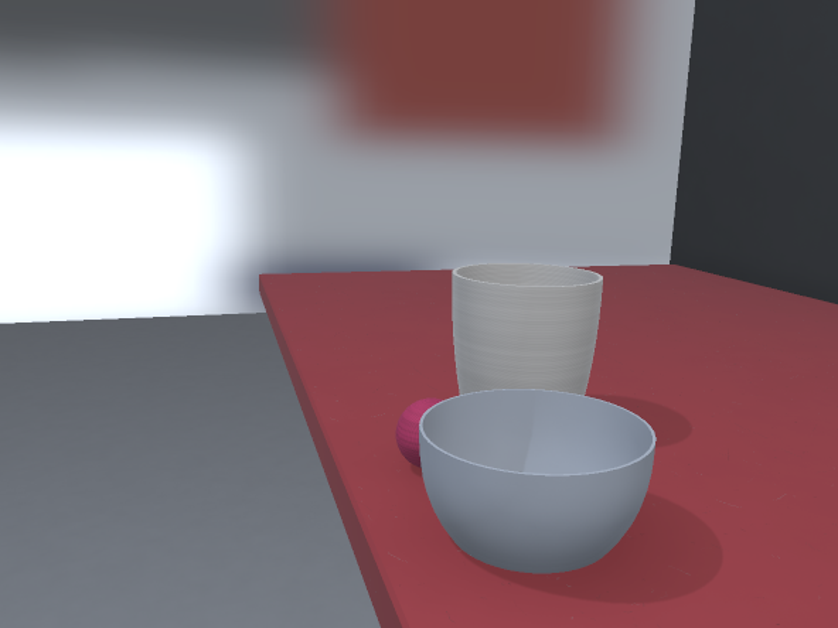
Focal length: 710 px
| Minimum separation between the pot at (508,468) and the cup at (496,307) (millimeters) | 49 |
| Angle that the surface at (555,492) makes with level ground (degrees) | 88 |
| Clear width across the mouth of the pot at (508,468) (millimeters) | 105 |
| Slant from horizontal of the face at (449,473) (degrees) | 88 |
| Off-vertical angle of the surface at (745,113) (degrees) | 0 |
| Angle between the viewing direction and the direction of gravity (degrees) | 78 |
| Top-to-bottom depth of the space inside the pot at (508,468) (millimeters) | 43 |
